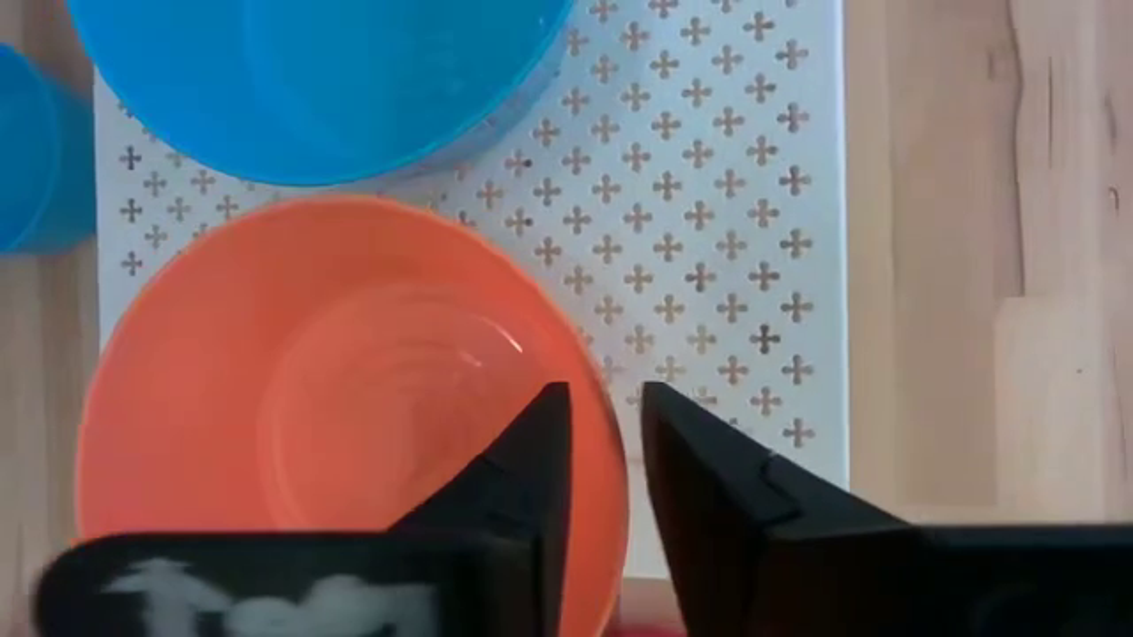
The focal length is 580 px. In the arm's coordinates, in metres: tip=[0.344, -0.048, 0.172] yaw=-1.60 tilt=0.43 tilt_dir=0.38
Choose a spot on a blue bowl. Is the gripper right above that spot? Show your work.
Blue bowl: pixel (57, 204)
Going straight down, the gripper lands at: (635, 391)
Offset right in the image ≈ -0.294 m
Offset up in the image ≈ 0.080 m
Image right, in the arm's axes = (cos(yaw), sin(yaw)) = (cos(-1.60), sin(-1.60)) = (-0.029, -1.000)
Image up, in the arm's axes = (-sin(yaw), cos(yaw)) = (1.000, -0.029)
Move = offset right × image right + offset up × image up = -0.294 × (-0.029, -1.000) + 0.080 × (1.000, -0.029) = (0.089, 0.292) m
Goal = tip + move = (0.344, -0.048) + (0.089, 0.292) = (0.433, 0.244) m
Length of the move = √(0.089² + 0.292²) = 0.305 m
Lined up (within 0.02 m)? 0.305 ≥ 0.02, so no
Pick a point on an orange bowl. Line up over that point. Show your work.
Orange bowl: pixel (340, 344)
Going straight down, the gripper lands at: (635, 391)
Offset right in the image ≈ -0.073 m
Offset up in the image ≈ 0.012 m
Image right, in the arm's axes = (cos(yaw), sin(yaw)) = (cos(-1.60), sin(-1.60)) = (-0.029, -1.000)
Image up, in the arm's axes = (-sin(yaw), cos(yaw)) = (1.000, -0.029)
Move = offset right × image right + offset up × image up = -0.073 × (-0.029, -1.000) + 0.012 × (1.000, -0.029) = (0.014, 0.073) m
Goal = tip + move = (0.344, -0.048) + (0.014, 0.073) = (0.358, 0.025) m
Length of the move = √(0.014² + 0.073²) = 0.074 m
Lined up already (within 0.02 m)? 0.074 ≥ 0.02, so no
